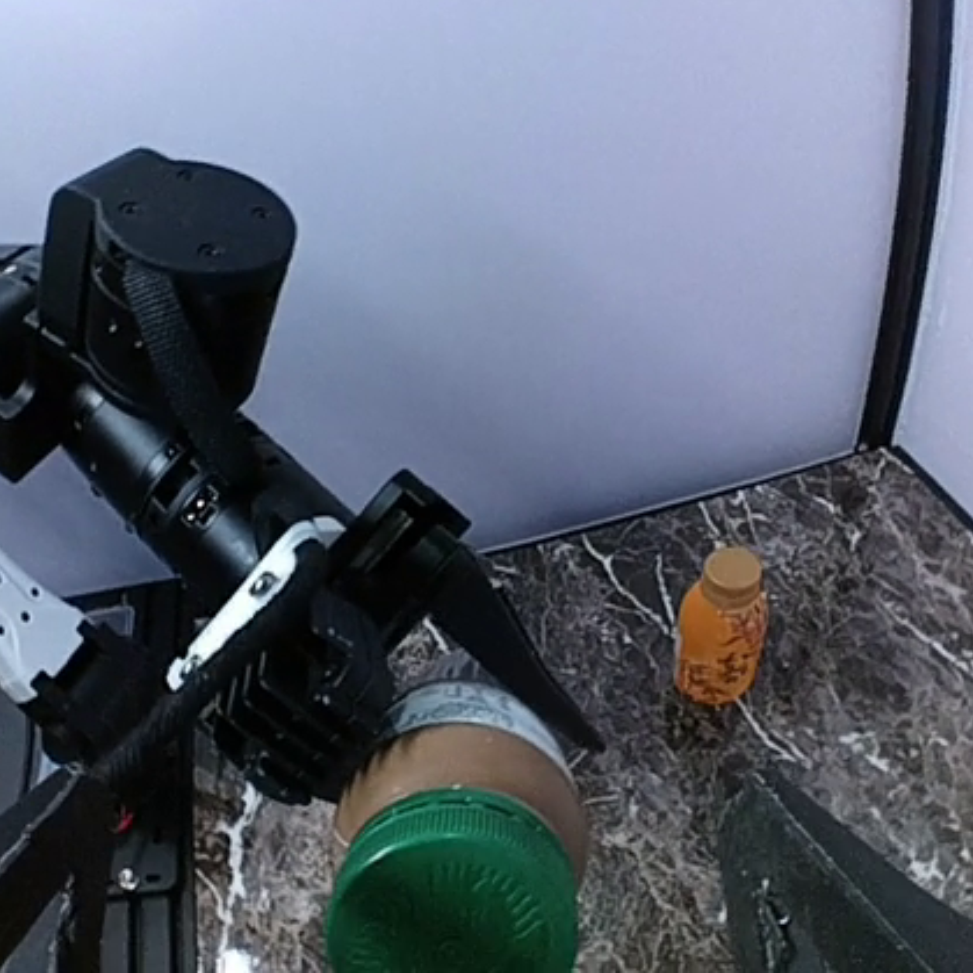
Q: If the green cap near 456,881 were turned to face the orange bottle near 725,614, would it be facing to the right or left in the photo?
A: right
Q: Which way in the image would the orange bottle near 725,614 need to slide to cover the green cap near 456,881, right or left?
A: left
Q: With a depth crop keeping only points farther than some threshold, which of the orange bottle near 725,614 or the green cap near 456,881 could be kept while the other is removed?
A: the orange bottle
